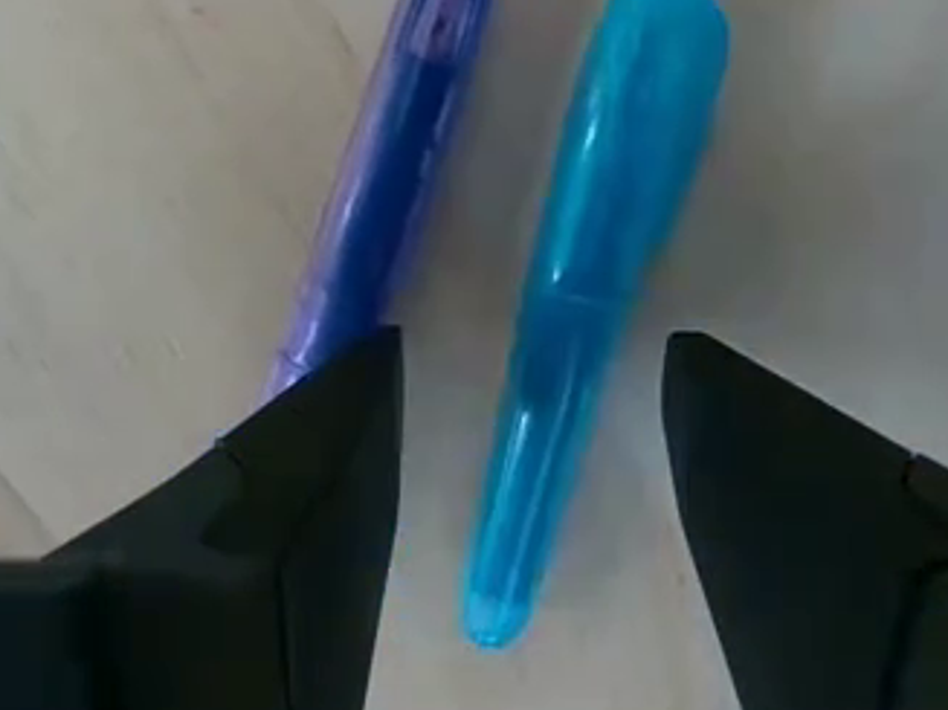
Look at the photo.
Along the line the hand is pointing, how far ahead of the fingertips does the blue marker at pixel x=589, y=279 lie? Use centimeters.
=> Approximately 0.7 centimeters
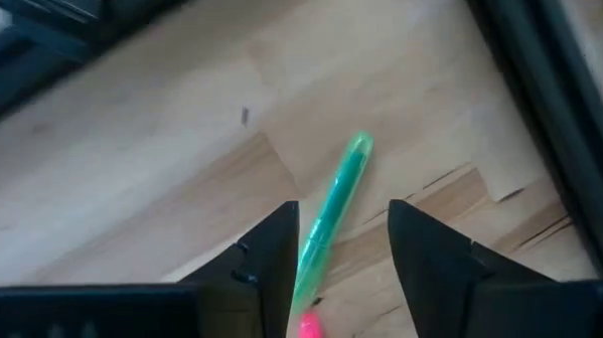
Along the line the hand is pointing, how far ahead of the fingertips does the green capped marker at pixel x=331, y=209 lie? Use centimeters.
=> Approximately 3.4 centimeters
